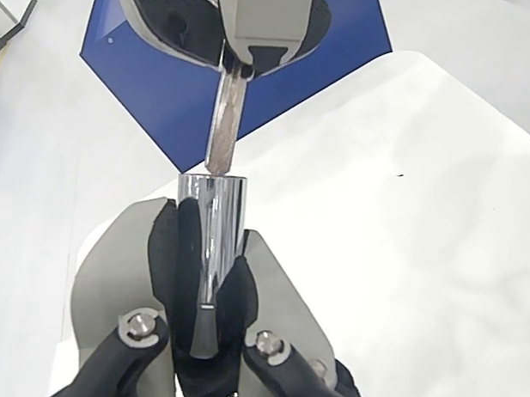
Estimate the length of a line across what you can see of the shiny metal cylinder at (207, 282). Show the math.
Actual size: about 4.9 cm
Opposite edges: (204, 358), (212, 176)
Size in the image = sqrt((212 - 204)^2 + (358 - 176)^2) = 182 px
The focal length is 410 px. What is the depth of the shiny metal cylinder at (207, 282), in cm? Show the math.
Depth = focal length * actual size / size in the image = 410 * 4.9 / 182 = 11.0 cm
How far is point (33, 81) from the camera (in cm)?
389.5
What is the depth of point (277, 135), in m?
0.60
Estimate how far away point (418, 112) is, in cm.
48.1
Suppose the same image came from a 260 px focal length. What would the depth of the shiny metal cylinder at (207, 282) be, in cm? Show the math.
Depth = focal length * actual size / size in the image = 260 * 4.9 / 182 = 7.0 cm
